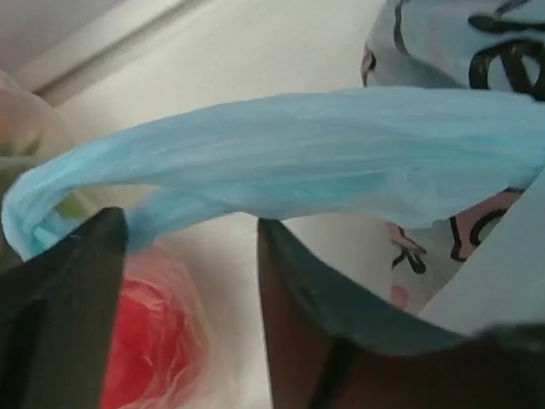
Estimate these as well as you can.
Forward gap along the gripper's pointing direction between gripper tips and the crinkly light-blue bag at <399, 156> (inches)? Along the tool axis, the crinkly light-blue bag at <399, 156> sits beyond the tool tip by 0.2 in.
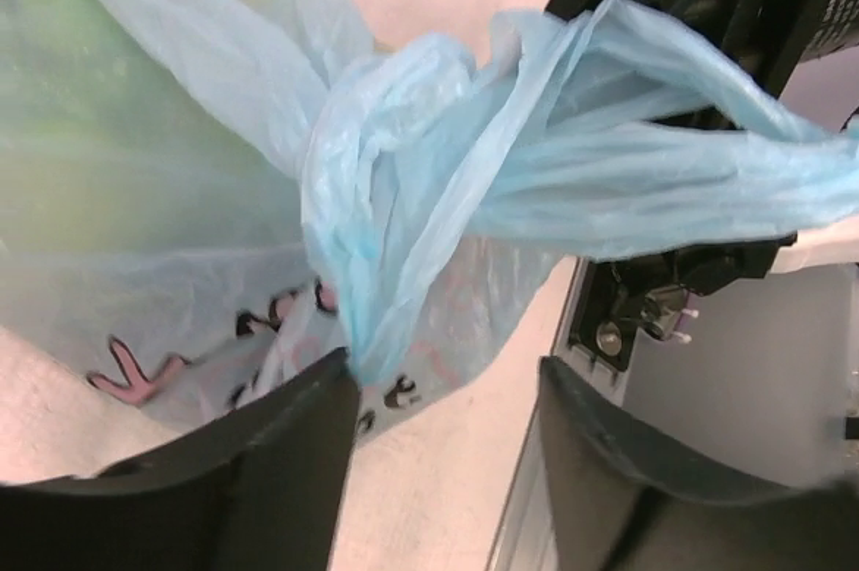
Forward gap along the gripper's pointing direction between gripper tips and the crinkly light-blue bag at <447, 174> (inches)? Along the tool axis, the crinkly light-blue bag at <447, 174> sits beyond the tool tip by 1.8 in.
